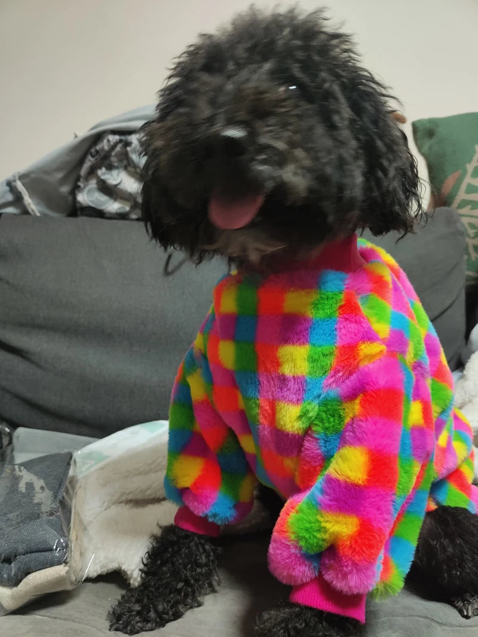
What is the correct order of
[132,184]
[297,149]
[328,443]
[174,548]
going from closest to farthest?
[297,149] < [328,443] < [174,548] < [132,184]

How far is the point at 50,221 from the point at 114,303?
0.27 metres

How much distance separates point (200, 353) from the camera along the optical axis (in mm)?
714

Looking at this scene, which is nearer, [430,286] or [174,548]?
[174,548]

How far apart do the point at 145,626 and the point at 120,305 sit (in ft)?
2.17

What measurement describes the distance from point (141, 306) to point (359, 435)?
716mm

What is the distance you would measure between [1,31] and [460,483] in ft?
5.42

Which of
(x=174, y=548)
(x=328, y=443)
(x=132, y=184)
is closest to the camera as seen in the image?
(x=328, y=443)

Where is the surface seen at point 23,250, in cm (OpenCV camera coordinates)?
(-50, -16, 116)

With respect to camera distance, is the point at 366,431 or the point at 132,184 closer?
the point at 366,431

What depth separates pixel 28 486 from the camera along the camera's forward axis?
2.73ft

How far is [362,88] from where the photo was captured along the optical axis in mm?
550

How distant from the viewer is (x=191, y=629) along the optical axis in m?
0.68

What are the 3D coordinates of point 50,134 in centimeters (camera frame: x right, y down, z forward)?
(-57, -56, 150)

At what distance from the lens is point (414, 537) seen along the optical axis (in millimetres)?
613

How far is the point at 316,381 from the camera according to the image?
0.58 meters

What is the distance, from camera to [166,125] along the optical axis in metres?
0.55

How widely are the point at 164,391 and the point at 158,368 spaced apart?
6cm

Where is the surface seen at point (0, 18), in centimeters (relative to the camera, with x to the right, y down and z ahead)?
(-69, -87, 144)

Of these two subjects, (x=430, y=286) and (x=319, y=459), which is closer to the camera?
(x=319, y=459)

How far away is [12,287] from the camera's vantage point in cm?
114

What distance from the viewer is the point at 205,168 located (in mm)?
494

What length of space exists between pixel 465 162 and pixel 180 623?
1.17 meters
